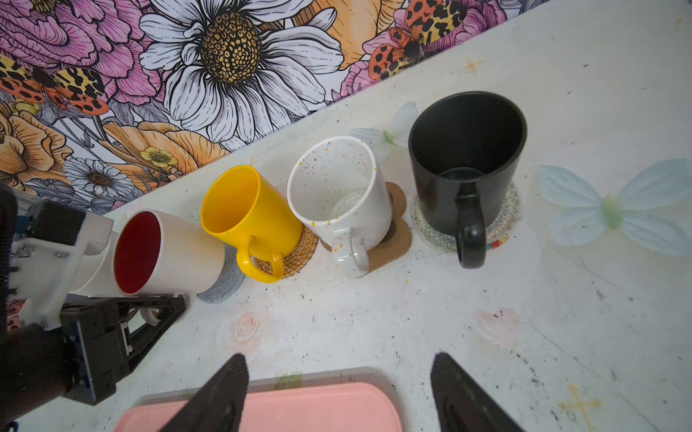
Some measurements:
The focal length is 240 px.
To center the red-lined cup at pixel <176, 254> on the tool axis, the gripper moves 0.165 metres to the left and 0.047 metres down.
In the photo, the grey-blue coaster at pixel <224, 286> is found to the left of the gripper.
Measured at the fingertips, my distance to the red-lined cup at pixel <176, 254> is 0.229 metres.
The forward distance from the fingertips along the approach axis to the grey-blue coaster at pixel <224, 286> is 0.216 metres.
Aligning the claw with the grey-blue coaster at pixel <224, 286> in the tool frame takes 0.160 metres to the left and 0.139 metres down.
